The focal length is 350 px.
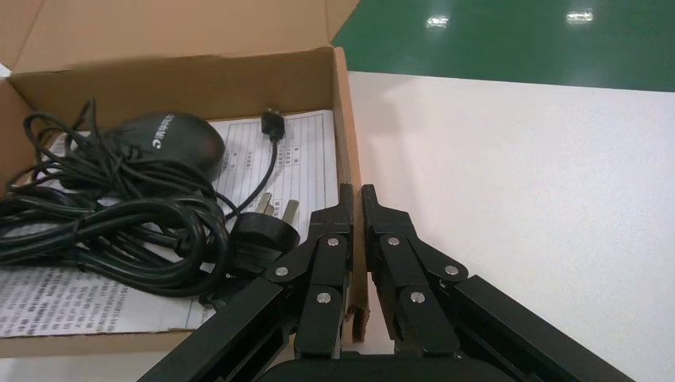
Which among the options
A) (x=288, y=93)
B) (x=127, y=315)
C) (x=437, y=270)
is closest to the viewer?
(x=437, y=270)

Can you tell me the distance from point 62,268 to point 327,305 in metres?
0.20

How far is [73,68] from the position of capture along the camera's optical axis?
0.786 ft

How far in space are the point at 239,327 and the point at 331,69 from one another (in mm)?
206

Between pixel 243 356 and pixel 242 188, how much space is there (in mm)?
163

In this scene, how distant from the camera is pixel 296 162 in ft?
0.79

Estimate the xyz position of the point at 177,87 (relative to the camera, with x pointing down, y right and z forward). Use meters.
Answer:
(-0.079, -0.119, 0.255)

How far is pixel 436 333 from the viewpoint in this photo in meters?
0.08

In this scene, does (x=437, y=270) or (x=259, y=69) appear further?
(x=259, y=69)

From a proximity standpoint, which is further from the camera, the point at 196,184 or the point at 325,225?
the point at 196,184

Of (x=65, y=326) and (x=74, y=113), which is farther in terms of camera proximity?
(x=74, y=113)

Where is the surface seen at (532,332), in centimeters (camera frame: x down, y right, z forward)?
(3.1, 4.3, 7.7)

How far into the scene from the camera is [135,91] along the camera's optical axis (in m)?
0.26

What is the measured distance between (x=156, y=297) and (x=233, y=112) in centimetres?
14.8

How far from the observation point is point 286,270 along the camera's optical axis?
0.10m

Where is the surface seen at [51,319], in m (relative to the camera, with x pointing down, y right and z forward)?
(0.068, -0.156, 0.186)

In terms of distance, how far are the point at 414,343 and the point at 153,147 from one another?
20.3 centimetres

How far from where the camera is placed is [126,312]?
18.4cm

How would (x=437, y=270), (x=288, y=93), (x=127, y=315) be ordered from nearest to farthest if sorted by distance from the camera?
(x=437, y=270) → (x=127, y=315) → (x=288, y=93)

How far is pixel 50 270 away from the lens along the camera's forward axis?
0.20 meters

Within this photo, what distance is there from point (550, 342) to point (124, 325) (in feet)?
0.64

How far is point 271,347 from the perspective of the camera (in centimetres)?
9.2

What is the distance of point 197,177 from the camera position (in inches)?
8.18
